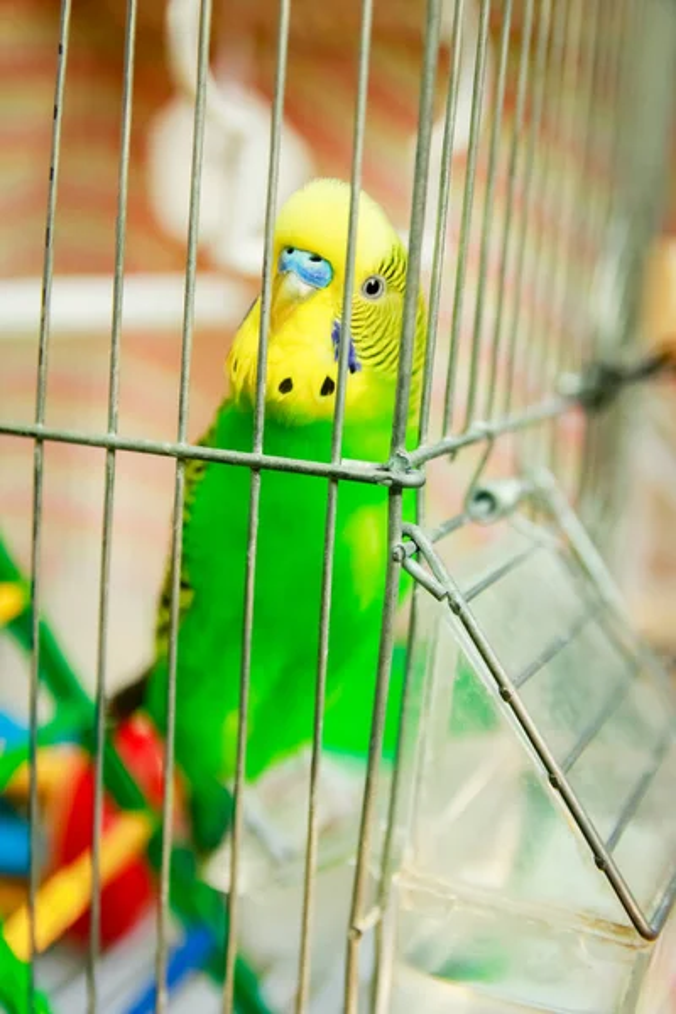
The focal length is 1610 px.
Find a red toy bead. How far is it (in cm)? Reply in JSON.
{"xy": [80, 828], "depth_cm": 34.2}
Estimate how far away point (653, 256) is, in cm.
43.7
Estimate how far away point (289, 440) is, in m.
0.252
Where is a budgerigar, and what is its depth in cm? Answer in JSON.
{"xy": [293, 504], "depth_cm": 26.1}
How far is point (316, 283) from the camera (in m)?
0.249
